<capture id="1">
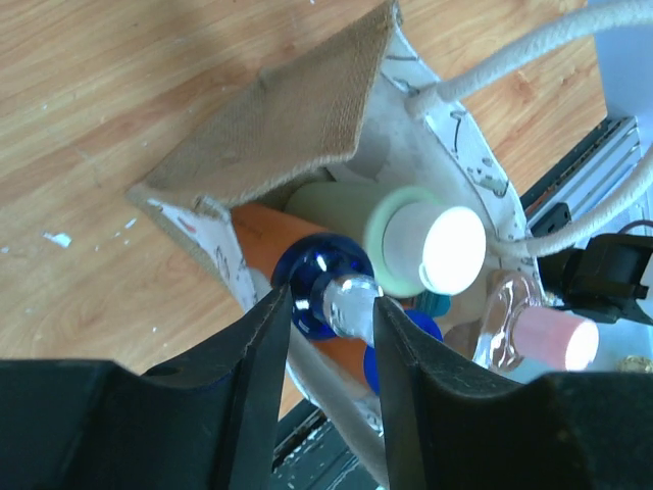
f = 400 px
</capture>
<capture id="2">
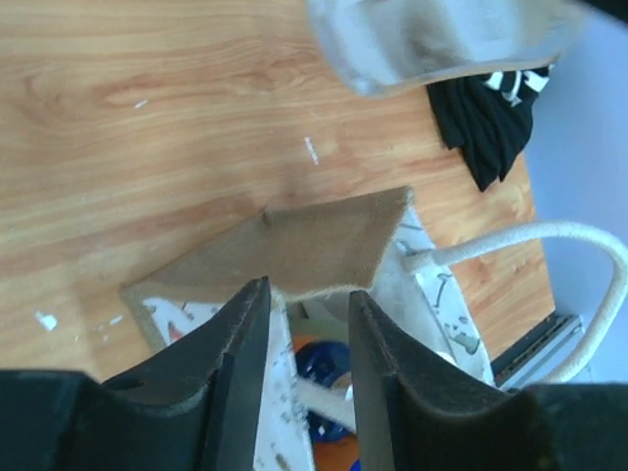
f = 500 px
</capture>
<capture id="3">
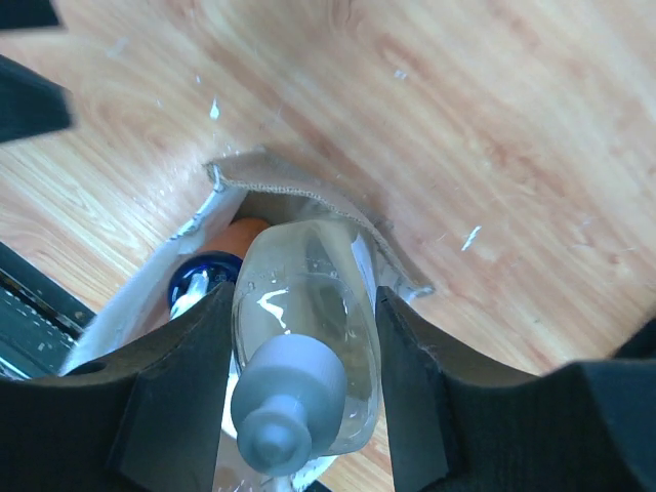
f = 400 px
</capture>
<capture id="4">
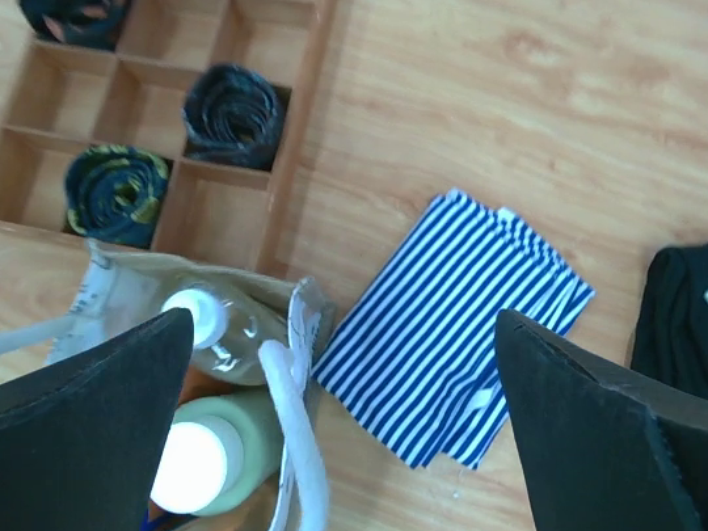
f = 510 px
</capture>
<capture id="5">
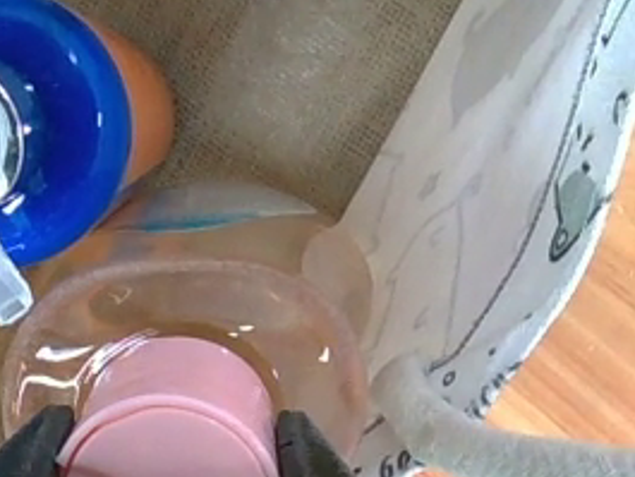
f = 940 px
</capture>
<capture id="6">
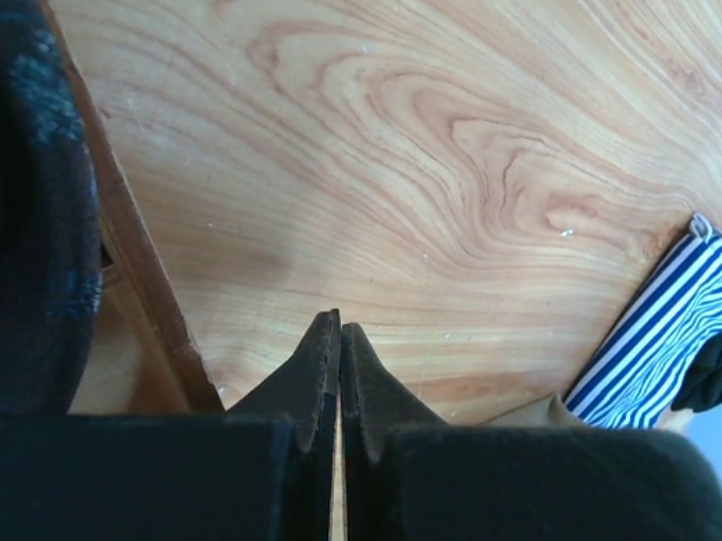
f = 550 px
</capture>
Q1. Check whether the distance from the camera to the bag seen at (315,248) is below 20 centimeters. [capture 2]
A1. No.

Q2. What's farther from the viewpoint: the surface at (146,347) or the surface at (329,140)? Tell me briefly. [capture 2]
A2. The surface at (329,140) is the more distant one.

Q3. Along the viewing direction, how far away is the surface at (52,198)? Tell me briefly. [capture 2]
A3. Estimated at 31.0 centimeters.

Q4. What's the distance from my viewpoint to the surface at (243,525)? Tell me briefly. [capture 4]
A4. Somewhere near 31.3 centimeters.

